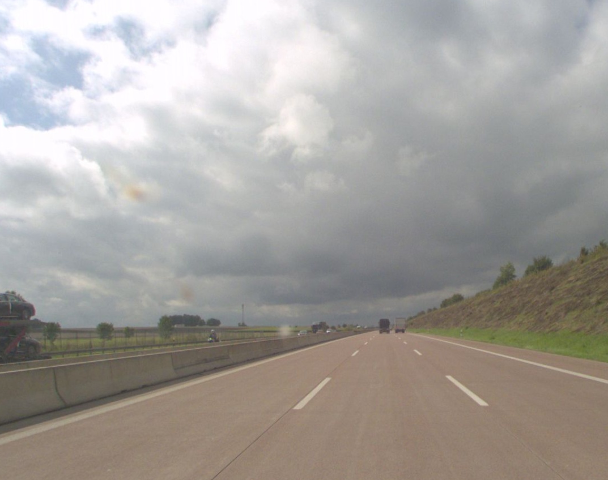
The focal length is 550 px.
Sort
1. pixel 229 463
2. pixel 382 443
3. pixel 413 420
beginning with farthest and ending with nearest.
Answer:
pixel 413 420 → pixel 382 443 → pixel 229 463

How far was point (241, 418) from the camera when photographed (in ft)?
29.9

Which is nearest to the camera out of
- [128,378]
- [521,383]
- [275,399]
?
[275,399]

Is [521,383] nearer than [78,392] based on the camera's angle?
No

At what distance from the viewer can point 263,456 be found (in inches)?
247

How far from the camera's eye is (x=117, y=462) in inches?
250

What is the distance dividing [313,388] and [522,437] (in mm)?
7169

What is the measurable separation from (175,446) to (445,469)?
3570 millimetres

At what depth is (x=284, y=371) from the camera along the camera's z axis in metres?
18.5

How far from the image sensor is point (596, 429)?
23.0ft

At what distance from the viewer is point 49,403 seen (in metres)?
10.6

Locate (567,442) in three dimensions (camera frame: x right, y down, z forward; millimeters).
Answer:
(3309, 2486, 6235)

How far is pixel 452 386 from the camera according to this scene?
12.8 m

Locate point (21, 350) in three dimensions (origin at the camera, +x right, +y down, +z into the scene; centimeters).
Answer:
(-1392, 567, 2920)

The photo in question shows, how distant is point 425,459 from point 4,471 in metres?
4.66

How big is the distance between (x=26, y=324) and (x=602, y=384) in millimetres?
27540

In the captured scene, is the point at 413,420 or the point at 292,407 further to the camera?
the point at 292,407

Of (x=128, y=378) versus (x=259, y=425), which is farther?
(x=128, y=378)

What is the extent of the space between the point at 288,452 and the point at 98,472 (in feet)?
6.70

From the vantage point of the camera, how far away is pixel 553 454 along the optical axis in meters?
5.80

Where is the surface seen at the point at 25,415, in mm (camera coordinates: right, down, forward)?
(-4718, 3035, 9864)

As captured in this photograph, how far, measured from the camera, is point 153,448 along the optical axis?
696 centimetres

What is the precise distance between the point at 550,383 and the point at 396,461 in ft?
28.9
